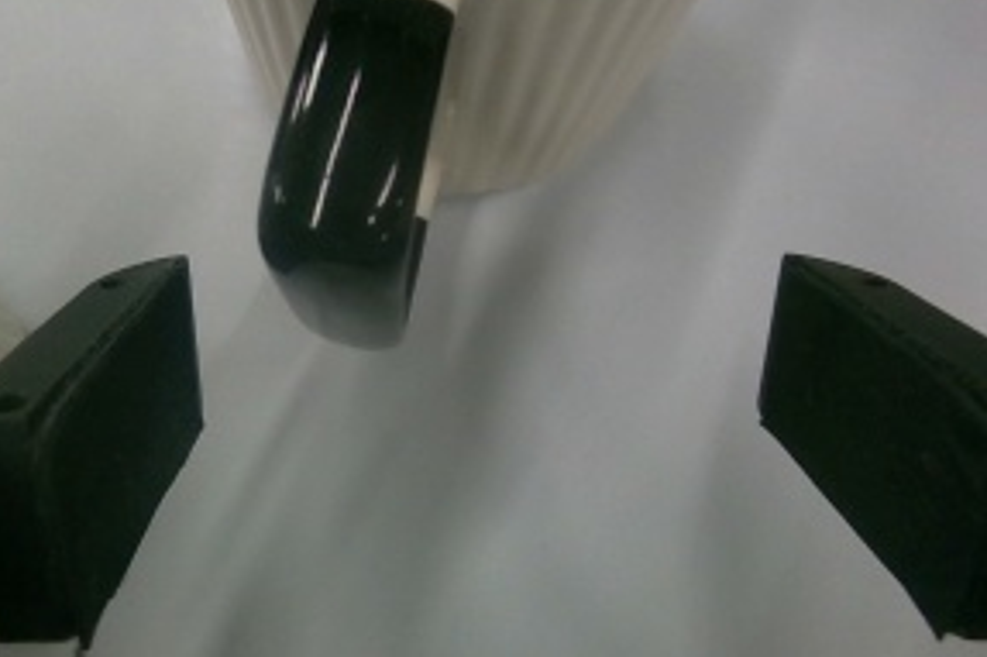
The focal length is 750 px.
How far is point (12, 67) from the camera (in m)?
0.160
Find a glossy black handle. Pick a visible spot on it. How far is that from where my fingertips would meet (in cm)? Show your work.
Where the fingertips would meet: at (473, 301), depth ≈ 11.4 cm
Glossy black handle: at (342, 225), depth ≈ 7.1 cm
Ahead = object depth - fingertip depth = 7.1 - 11.4 = -4.3 cm
Right of the fingertips ≈ -1.6 cm
Down from the fingertips ≈ -1.0 cm
Straight-line distance = √(ahead² + right² + down²) = √((-4.3)² + (-1.6)² + (-1.0)²) = 4.7 cm
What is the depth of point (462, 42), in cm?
9.9
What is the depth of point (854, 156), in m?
0.160
